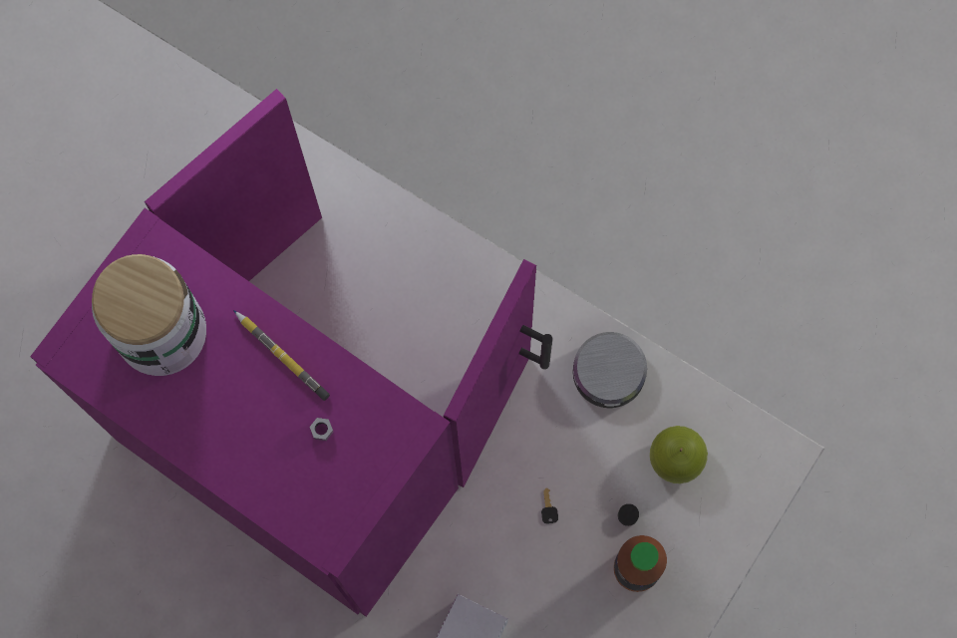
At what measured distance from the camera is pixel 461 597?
2.410m

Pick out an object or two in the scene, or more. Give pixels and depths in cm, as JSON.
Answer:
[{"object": "pen", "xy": [283, 356], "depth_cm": 205.5}, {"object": "nut", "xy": [316, 424], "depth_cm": 203.9}]

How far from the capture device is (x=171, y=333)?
1938 mm

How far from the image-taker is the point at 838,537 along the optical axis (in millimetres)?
3381

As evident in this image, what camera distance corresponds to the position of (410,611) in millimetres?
2461

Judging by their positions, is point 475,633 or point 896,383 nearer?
point 475,633

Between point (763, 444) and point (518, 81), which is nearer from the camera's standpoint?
point (763, 444)

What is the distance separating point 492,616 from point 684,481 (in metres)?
0.267

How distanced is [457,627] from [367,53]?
1407mm

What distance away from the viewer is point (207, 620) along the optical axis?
2.460 meters

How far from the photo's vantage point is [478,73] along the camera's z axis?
3552 millimetres

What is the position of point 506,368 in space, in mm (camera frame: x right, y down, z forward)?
(30, 53, 2298)

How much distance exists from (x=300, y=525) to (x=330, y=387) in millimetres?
135

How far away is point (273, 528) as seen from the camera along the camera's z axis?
2028 mm

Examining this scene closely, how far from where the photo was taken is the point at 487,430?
2437 millimetres

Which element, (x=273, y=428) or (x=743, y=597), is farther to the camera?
(x=743, y=597)

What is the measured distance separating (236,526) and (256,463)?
17.25 inches

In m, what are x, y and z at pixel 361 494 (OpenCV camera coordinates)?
(-0.111, 0.166, 2.034)
